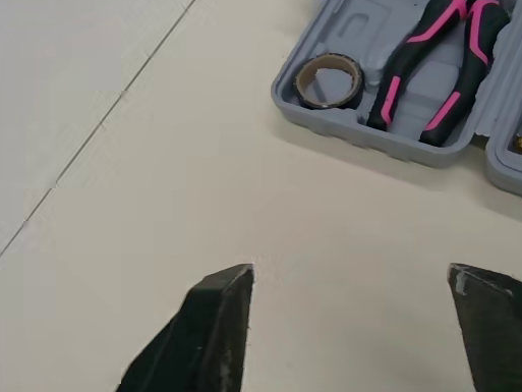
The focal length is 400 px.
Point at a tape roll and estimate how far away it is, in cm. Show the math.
Pixel: (327, 61)
Endpoints: (294, 80), (363, 80)
Size in pixels = 363 − 294 = 69 px
Real size ≈ 4.1 cm
Distance = focal length × real size / size in pixels = 400 × 4.1 / 69 = 23.8 cm
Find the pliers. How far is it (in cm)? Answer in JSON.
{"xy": [444, 13], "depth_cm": 23.1}
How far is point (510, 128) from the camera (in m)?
0.202
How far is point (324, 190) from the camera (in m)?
0.239
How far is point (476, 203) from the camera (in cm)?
21.4
